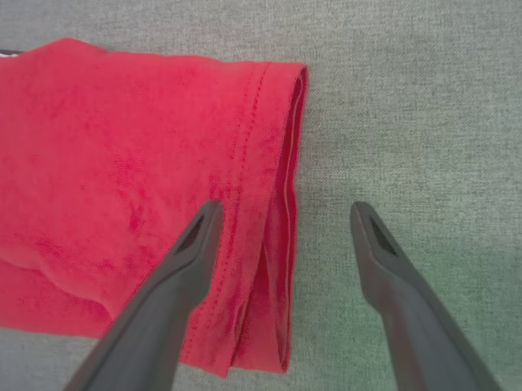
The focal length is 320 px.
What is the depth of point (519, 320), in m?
0.114
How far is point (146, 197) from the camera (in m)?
0.134
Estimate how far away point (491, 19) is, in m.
0.125
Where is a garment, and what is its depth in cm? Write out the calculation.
Location: (52, 151)
Opposite edges: (66, 334), (85, 44)
Size in the image = sqrt((85 - 66)^2 + (334 - 44)^2) = 291 px
Actual size ≈ 13.5 cm
Depth = focal length * actual size / size in the image = 320 * 13.5 / 291 = 14.8 cm
